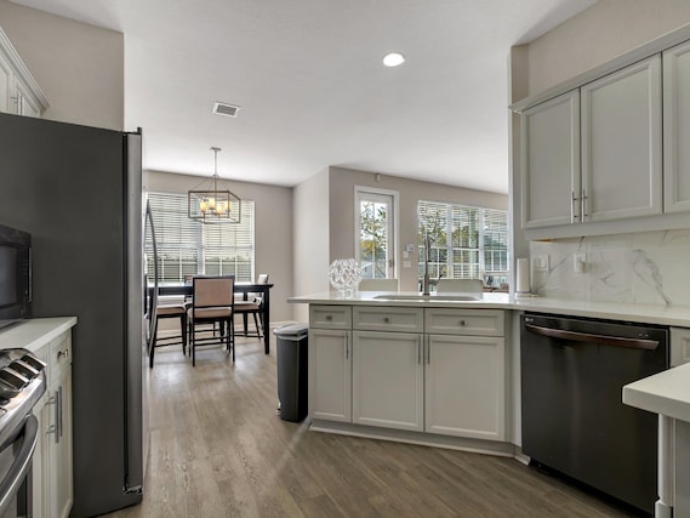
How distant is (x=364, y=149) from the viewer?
4974mm

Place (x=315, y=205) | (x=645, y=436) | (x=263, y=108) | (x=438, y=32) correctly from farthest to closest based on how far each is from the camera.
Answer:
(x=315, y=205)
(x=263, y=108)
(x=438, y=32)
(x=645, y=436)

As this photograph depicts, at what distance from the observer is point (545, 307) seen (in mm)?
1882

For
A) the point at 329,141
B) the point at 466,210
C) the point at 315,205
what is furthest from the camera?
the point at 466,210

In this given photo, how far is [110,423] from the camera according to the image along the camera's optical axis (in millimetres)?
1645

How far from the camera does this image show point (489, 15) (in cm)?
230

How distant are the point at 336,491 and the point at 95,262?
1553mm

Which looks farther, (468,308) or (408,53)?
(408,53)

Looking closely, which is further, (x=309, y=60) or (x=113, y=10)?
(x=309, y=60)

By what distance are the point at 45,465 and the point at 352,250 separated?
16.3 feet

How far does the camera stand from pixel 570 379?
1771 mm

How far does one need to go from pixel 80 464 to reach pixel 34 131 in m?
1.43

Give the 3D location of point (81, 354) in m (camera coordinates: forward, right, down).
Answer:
(1.62, -1.15, 0.42)

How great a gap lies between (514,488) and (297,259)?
5.36 metres

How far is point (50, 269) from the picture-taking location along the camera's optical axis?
5.25 feet

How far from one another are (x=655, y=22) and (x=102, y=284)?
9.95ft

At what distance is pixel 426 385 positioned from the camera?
7.29ft

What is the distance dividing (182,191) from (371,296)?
4.63 meters

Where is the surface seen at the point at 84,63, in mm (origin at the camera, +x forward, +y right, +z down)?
(2349, -1657, -1240)

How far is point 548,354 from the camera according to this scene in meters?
1.87

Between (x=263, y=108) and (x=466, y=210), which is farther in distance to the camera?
(x=466, y=210)

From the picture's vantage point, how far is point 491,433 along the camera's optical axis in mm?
2102

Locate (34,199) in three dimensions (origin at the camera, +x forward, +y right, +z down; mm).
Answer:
(1567, -1317, -252)
